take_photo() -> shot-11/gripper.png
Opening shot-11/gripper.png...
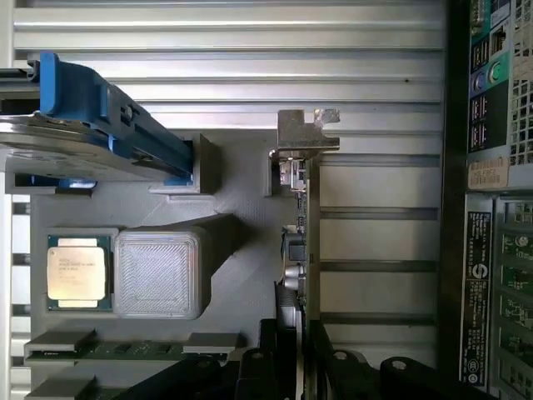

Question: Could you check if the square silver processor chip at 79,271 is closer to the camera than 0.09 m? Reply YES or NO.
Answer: NO

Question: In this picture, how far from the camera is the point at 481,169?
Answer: The depth is 0.204 m.

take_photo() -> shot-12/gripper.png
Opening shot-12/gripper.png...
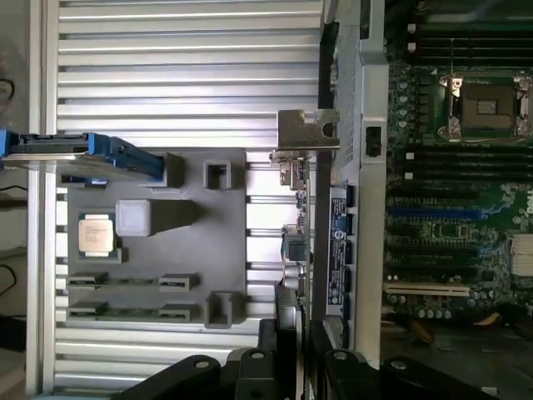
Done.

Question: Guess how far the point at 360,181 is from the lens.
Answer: Approximately 0.209 m.

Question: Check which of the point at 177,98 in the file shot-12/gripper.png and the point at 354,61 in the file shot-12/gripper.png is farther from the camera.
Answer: Probably the point at 177,98 in the file shot-12/gripper.png.

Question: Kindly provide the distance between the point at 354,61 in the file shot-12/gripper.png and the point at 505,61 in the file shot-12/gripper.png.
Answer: roughly 0.226 m

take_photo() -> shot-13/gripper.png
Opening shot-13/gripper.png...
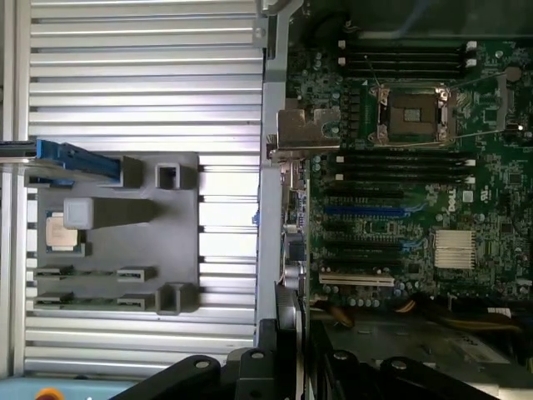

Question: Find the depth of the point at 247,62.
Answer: 0.423 m from the camera.

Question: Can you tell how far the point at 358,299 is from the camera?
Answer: 0.386 m, roughly.

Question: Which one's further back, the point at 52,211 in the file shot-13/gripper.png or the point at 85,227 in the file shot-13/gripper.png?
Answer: The point at 52,211 in the file shot-13/gripper.png is further away.

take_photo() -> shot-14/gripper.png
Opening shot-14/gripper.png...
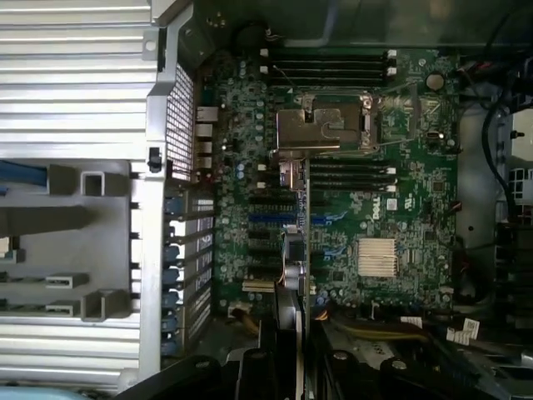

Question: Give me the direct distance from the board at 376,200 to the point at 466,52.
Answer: About 0.201 m, straight-line.

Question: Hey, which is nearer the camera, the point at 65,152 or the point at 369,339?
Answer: Pretty sure it's the point at 369,339.

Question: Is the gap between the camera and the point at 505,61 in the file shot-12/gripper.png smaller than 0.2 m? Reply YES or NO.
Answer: NO

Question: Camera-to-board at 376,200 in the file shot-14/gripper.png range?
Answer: Its depth is about 0.383 m.

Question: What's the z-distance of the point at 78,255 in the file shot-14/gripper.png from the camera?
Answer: I'd say 0.424 m.

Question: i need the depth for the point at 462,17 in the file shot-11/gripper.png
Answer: Close to 0.219 m.

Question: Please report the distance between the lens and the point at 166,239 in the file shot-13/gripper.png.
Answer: Its depth is about 0.422 m.

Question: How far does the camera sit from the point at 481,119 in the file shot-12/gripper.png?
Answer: Somewhere near 0.347 m.

